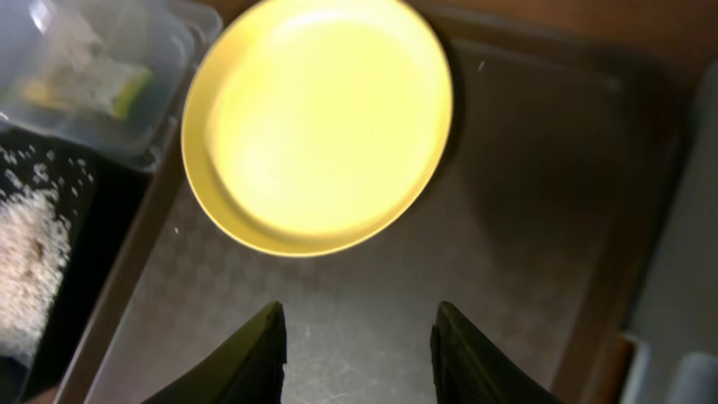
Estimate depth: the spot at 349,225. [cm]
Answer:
Close to 23.0 centimetres.
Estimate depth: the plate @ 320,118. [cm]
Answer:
Close to 25.0 centimetres.
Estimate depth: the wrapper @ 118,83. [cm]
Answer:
Close to 26.8 centimetres.
